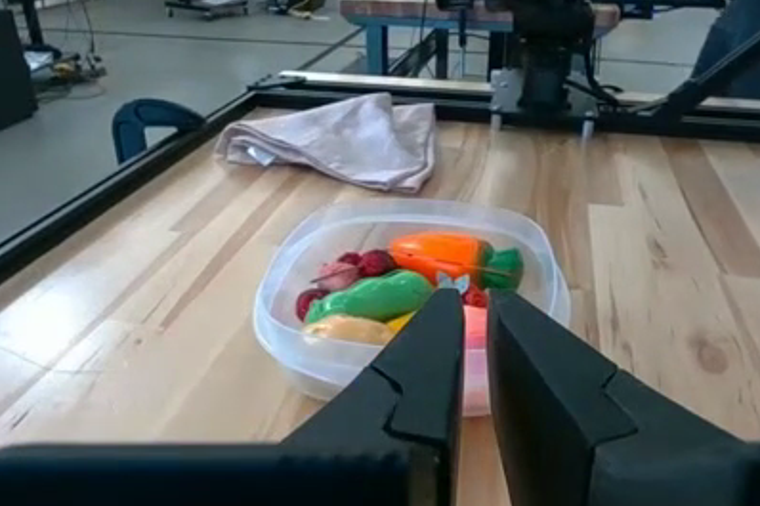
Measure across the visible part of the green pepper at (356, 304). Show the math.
True span ~ 8.0 cm
Edges: (305, 317), (431, 286)
Span in the image = sqrt((431 - 305)**2 + (317 - 286)**2) = 130 px
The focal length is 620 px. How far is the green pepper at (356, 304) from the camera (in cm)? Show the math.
Depth = focal length * true span / span in the image = 620 * 8.0 / 130 = 38.2 cm
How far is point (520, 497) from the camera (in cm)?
8.3
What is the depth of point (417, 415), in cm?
6.2
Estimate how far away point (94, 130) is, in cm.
316.2
